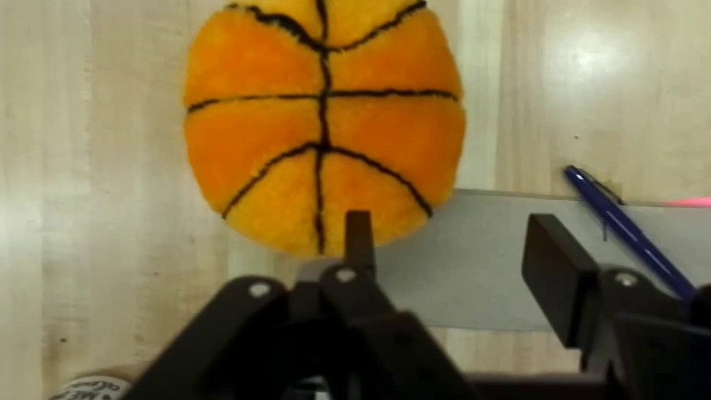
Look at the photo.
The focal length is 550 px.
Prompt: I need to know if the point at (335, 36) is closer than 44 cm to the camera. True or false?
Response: True.

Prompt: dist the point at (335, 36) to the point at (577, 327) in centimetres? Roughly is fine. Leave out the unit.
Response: 14

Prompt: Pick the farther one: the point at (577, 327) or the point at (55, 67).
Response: point at (55, 67)

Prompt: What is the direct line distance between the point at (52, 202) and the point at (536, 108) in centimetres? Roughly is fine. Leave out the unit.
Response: 29

